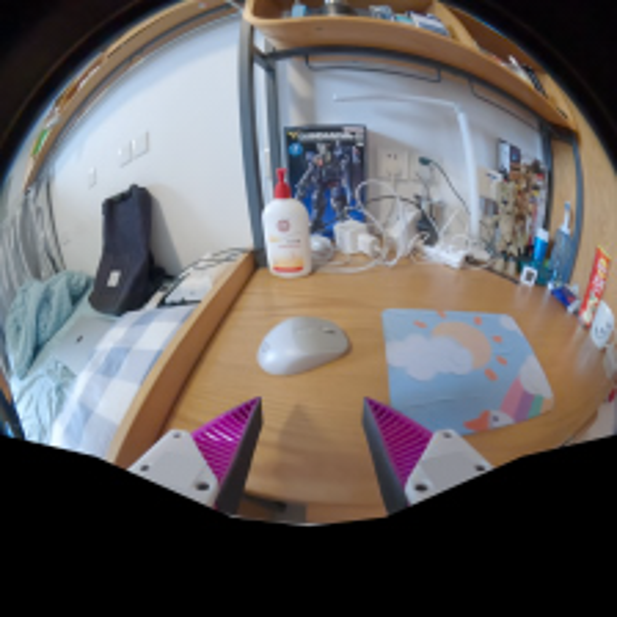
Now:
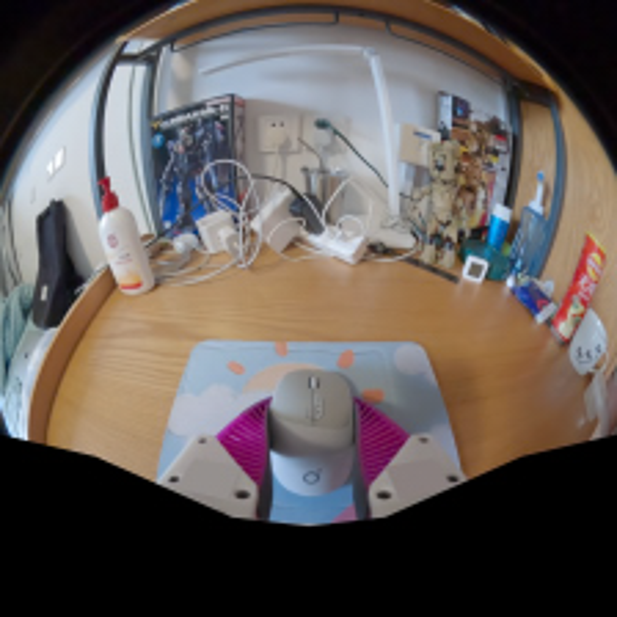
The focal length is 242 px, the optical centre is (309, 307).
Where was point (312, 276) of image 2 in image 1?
[436, 275]
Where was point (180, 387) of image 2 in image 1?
[384, 337]
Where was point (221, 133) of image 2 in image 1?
[358, 157]
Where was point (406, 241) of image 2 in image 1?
[485, 255]
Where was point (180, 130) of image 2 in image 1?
[320, 146]
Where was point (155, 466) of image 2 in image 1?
[386, 392]
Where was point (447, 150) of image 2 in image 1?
[510, 189]
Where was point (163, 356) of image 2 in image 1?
[356, 319]
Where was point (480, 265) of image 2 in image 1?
[532, 273]
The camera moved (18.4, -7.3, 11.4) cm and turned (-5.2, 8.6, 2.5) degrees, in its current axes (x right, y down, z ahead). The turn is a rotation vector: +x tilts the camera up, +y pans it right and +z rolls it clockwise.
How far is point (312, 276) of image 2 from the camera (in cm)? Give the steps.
Same point in image 1: (436, 275)
Lens distortion: too large to triangulate
Depth by eye ≈ 35.8 cm
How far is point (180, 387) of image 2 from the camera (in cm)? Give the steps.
Same point in image 1: (384, 337)
Lens distortion: too large to triangulate
Depth by eye ≈ 21.0 cm
